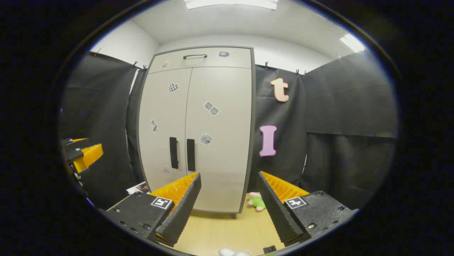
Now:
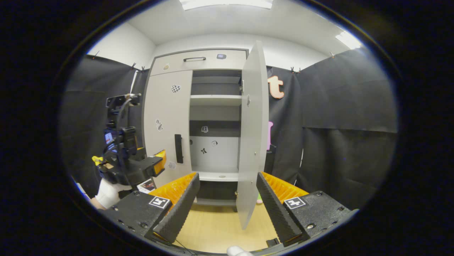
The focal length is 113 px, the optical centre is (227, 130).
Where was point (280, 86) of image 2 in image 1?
[285, 89]
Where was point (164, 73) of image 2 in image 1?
[162, 71]
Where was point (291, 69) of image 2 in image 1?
[296, 71]
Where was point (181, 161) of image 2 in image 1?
[176, 166]
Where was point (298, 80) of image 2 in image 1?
[304, 83]
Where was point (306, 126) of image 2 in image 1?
[310, 131]
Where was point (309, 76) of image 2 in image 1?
[314, 80]
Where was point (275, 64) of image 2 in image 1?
[279, 66]
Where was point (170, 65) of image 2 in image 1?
[169, 63]
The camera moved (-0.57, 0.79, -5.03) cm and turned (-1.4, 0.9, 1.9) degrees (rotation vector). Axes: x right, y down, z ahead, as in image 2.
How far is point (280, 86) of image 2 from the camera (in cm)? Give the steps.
Match in image 1: (285, 89)
Lens distortion: too large to triangulate
Estimated depth: about 105.4 cm
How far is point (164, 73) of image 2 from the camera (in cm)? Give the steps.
Match in image 1: (162, 71)
Lens distortion: too large to triangulate
Estimated depth: about 45.4 cm
